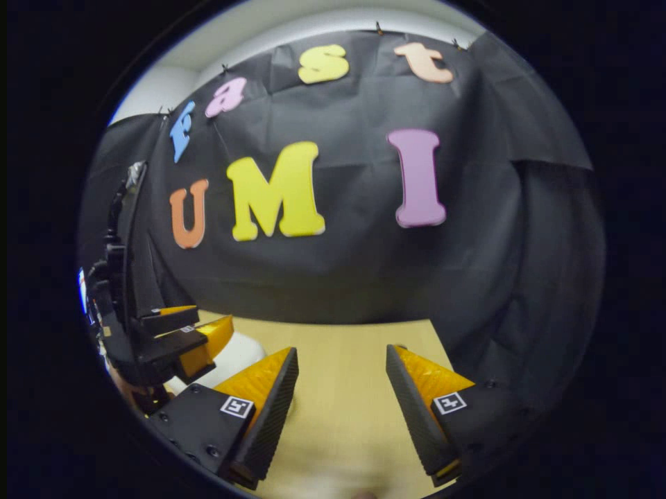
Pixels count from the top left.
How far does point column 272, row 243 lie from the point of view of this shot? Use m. 0.699 meters
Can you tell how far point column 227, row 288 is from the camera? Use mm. 792 millimeters
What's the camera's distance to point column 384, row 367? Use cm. 50.7 centimeters
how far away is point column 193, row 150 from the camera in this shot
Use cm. 70.3 centimeters
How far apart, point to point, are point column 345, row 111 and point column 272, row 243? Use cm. 54.3 centimeters
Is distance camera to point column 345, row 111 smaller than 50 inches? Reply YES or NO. YES
